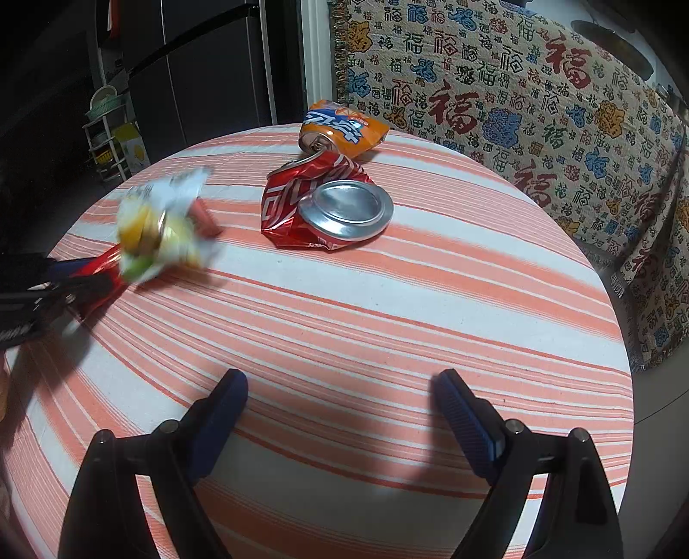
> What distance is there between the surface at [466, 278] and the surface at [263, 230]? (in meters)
0.134
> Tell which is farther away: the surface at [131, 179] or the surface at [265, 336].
surface at [131, 179]
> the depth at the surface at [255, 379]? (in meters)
0.115
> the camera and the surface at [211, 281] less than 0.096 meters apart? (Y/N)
N.
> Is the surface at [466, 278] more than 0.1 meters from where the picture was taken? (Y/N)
Y.
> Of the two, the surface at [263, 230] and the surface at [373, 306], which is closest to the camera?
surface at [373, 306]
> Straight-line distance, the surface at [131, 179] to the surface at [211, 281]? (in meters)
0.302
